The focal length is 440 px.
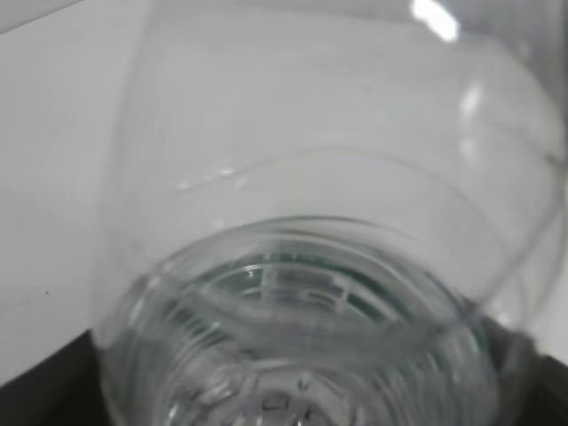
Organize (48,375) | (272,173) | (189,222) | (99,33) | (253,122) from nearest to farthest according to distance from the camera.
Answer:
(48,375), (189,222), (272,173), (253,122), (99,33)

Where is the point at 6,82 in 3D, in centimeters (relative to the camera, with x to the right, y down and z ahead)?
(-23.3, -9.8, 37.1)

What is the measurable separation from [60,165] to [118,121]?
2.64 inches

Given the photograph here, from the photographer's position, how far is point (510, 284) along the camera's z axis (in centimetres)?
22.1

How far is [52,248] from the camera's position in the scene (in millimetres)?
215

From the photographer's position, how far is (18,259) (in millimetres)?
208

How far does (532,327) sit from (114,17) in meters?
0.559

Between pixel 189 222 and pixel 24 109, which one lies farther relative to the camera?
pixel 24 109

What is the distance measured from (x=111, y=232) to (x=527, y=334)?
0.206 m

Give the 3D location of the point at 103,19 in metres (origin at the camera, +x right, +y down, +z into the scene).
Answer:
(-0.222, -0.221, 0.542)

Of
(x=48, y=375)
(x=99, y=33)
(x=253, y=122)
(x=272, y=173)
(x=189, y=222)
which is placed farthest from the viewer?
(x=99, y=33)

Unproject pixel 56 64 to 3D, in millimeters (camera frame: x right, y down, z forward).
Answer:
(-212, -125, 411)

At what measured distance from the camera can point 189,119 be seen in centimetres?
33.4

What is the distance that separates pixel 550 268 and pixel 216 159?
0.207m

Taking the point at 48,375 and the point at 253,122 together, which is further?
the point at 253,122

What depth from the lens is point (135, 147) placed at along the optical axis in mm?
298

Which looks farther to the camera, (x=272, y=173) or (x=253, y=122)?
(x=253, y=122)

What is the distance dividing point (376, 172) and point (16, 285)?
215mm

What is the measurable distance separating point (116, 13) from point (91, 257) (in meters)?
0.459

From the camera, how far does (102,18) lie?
0.546m

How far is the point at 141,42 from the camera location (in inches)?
18.16

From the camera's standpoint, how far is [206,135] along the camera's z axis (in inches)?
12.59

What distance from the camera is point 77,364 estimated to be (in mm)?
78
